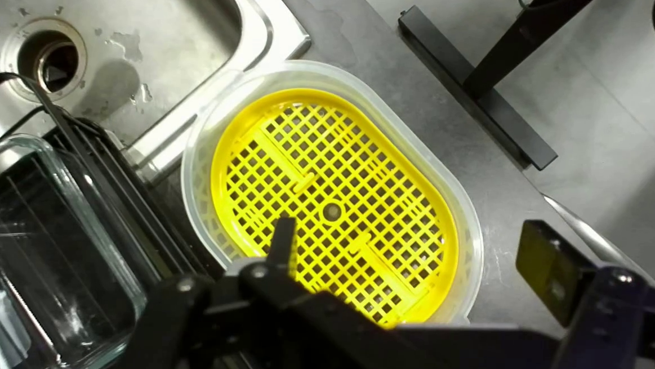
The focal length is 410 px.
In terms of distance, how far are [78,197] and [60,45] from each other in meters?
0.371

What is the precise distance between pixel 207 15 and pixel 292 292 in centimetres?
51.8

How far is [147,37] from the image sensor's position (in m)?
0.540

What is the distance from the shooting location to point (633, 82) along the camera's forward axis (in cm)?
124.8

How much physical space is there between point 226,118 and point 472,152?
0.719 feet

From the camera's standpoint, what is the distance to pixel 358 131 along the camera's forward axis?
367 mm

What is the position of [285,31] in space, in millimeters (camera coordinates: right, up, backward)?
(-40, 143, -390)

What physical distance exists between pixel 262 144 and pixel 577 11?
0.564 metres

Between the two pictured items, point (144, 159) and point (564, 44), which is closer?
point (144, 159)

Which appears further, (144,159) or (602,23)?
(602,23)

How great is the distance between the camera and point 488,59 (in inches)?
38.05

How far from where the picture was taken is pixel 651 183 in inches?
48.05

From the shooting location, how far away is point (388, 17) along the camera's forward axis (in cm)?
128.1

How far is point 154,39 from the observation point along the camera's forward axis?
21.23 inches

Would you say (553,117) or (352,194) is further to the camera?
(553,117)

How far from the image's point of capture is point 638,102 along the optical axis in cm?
124.3

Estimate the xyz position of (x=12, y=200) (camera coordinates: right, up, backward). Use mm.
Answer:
(-263, -13, -349)

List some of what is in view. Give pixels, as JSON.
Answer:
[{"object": "clear bowl", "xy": [473, 242]}]
